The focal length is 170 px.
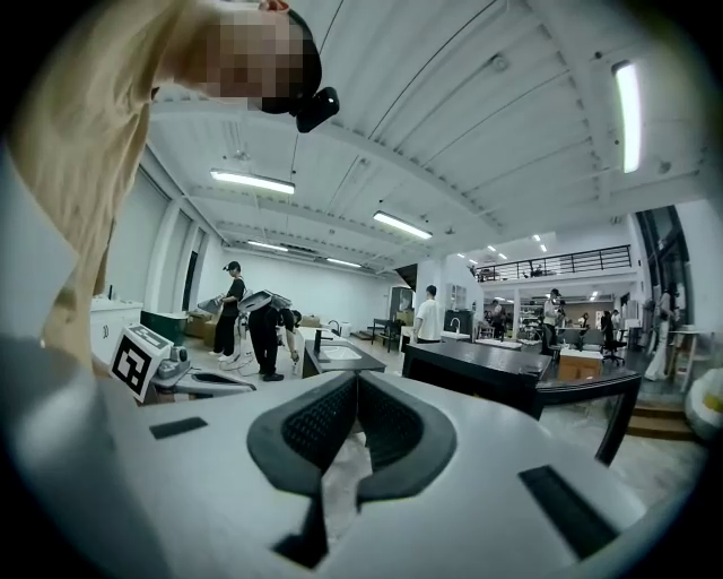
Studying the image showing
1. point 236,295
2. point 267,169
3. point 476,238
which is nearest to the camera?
point 267,169

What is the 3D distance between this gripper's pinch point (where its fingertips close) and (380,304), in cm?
558.0

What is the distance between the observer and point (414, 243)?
4.187 m

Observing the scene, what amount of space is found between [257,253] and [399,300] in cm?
467.2

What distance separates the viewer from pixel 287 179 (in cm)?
224.4

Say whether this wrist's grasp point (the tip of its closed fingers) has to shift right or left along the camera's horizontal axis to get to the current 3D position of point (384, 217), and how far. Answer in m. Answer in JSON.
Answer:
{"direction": "right", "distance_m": 0.407}

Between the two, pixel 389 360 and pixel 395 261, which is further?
pixel 395 261

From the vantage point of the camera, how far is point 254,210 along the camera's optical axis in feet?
10.819

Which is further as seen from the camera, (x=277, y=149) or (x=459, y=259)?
(x=459, y=259)

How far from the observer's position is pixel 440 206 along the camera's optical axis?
8.289 feet

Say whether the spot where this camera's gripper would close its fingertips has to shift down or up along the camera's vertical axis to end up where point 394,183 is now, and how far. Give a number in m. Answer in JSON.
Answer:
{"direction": "up", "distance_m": 1.538}

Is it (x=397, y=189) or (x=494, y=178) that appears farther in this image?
(x=397, y=189)

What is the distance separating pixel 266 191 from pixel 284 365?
10.316ft

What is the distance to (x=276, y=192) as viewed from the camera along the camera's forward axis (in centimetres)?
263.9

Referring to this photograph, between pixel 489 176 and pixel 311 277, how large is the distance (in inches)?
192.39

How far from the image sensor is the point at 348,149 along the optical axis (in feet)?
4.874

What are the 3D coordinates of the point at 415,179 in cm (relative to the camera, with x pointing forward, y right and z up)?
(178.8, 66.7, 129.8)

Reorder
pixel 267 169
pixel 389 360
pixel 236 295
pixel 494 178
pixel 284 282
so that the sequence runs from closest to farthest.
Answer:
pixel 494 178
pixel 267 169
pixel 236 295
pixel 389 360
pixel 284 282

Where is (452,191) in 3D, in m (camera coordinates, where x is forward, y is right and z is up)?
(2.007, 1.289, 1.329)

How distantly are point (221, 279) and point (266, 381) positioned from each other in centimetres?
433.6

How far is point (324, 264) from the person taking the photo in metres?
5.299

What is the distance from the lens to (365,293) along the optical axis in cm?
551.7

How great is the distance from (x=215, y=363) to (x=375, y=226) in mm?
3990

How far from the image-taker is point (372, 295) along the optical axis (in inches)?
219.25

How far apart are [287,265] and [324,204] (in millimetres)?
2769

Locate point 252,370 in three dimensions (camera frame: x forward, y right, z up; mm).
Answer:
(2246, -1675, -1299)

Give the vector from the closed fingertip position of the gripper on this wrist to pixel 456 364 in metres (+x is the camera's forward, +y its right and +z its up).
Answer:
(0.269, 0.254, -0.144)
